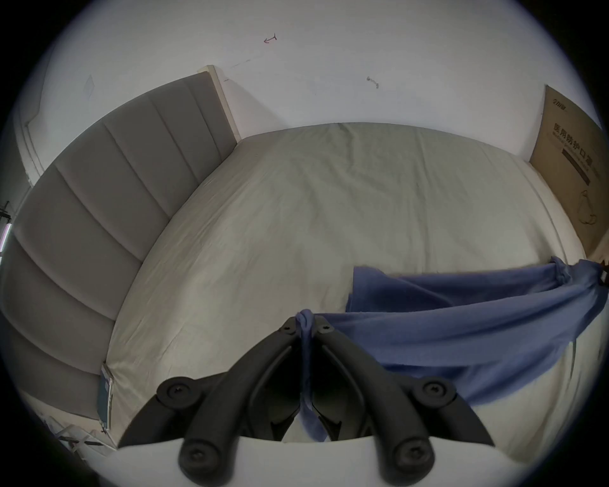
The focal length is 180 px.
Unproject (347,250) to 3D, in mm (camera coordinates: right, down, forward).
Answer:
(59, 9, 244)

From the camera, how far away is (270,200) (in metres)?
0.344

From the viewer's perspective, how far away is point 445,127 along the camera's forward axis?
46.2cm

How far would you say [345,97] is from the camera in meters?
0.499

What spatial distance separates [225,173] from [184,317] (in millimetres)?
421

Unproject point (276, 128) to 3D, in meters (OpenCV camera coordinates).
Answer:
(-0.120, -0.481, 0.647)

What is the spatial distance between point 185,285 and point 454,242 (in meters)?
0.441

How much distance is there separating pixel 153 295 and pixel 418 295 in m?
0.438

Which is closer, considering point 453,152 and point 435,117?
point 453,152

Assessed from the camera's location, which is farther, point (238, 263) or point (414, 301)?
point (238, 263)

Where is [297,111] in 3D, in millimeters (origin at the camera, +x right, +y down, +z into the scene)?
(-27, -515, 575)

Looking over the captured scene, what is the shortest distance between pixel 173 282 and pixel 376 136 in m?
0.635

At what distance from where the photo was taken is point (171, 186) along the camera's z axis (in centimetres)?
39.8

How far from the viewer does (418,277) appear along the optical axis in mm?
195

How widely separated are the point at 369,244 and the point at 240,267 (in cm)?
19.1

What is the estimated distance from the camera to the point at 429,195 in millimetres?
278

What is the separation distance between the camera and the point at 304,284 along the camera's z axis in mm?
226

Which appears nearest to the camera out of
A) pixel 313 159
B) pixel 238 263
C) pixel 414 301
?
pixel 414 301

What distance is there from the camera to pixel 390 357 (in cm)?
14.5

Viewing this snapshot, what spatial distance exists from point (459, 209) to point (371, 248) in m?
0.203

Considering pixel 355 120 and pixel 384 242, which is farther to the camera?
pixel 355 120

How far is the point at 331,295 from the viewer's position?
0.211 m

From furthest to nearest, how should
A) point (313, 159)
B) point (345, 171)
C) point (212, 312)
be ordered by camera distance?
1. point (313, 159)
2. point (345, 171)
3. point (212, 312)
